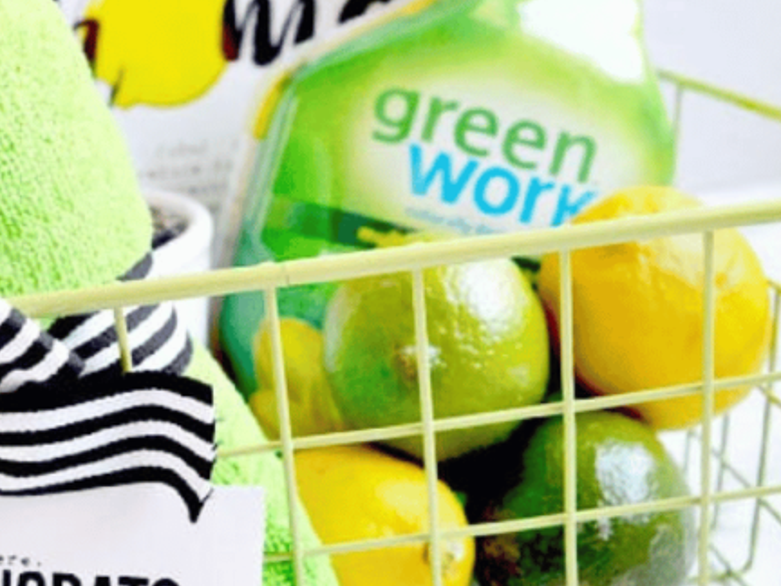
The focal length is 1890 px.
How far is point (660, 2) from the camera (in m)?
0.776
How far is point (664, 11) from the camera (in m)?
0.778
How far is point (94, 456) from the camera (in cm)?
42.7
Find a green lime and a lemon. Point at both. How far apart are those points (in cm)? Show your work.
Green lime: pixel (602, 539), depth ≈ 49.0 cm
Lemon: pixel (662, 310), depth ≈ 49.5 cm
Difference in the image plane ≈ 6.1 cm
Depth difference = 49.5 - 49.0 = 0.5 cm
Straight-line distance = √(difference in the image plane² + depth difference²) = √(6.1² + 0.5²) = 6.1 cm
